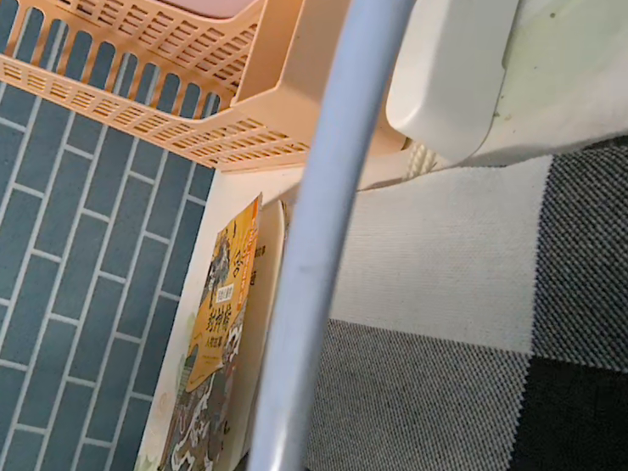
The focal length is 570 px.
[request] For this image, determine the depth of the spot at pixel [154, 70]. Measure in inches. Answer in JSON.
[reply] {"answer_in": 23}
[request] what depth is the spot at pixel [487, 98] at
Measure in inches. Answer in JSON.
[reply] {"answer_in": 12}
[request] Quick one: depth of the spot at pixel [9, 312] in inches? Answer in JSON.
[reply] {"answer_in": 25}
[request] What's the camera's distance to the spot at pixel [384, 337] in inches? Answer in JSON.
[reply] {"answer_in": 11}
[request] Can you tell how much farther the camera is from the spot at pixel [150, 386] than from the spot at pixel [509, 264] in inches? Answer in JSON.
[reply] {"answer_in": 19}
